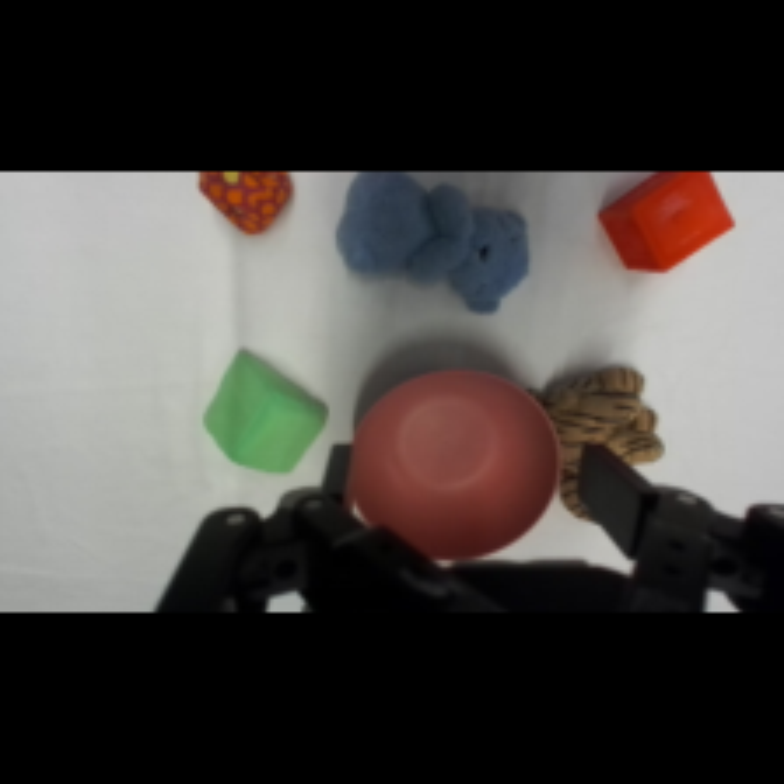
Not the length, the width: how wide is the green block at (x=264, y=411)? No need to be exact. -> 10cm
Which is nearer to the camera, would you say: the lumpy blue block at (x=432, y=236) or the green block at (x=264, y=411)? -> the lumpy blue block
what is distance between the smooth round pink bowl at (x=453, y=463) and the green block at (x=264, y=411)
No need to be exact. -> 18cm
In this picture, how far from the camera is the small patterned red ball? No need to be exact. -> 30cm
Who's farther from the camera here, the smooth round pink bowl or the red-orange cube? -> the smooth round pink bowl
